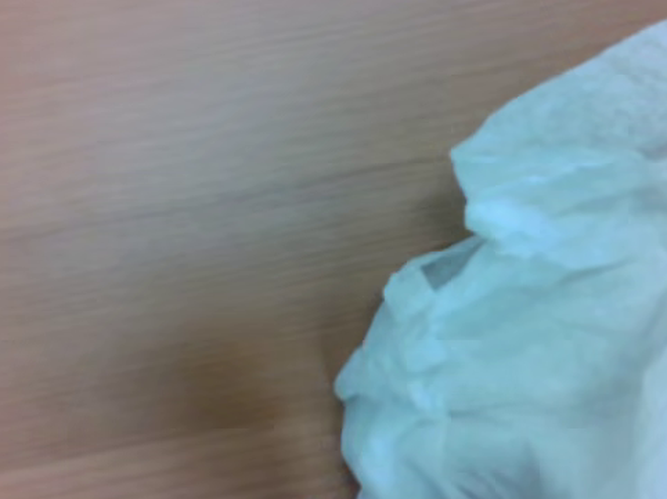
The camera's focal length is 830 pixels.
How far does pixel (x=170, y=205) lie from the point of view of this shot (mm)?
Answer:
Around 152 mm.
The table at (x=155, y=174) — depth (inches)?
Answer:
Around 6.0 in.
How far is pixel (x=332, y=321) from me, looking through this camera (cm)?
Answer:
It's about 15.1 cm away.
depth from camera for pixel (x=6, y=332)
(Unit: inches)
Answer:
About 6.0 in.
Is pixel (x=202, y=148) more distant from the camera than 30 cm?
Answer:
no
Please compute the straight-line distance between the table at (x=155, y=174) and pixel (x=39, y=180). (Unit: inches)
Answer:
Straight line: 0.8 in.
